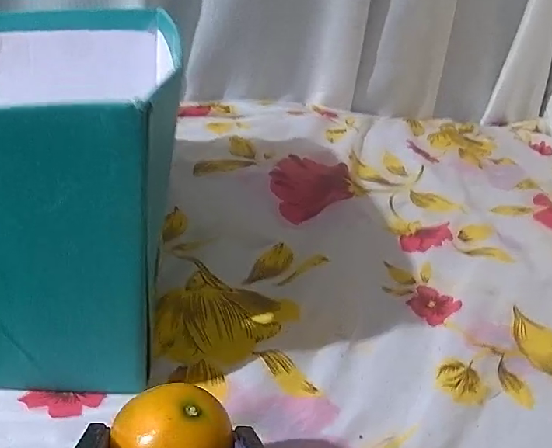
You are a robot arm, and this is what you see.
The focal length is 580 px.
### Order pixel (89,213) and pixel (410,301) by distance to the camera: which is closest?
Pixel (89,213).

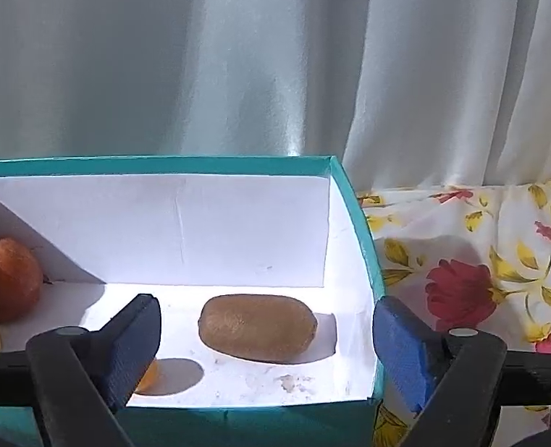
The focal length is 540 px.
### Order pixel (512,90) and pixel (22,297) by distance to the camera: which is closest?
Pixel (22,297).

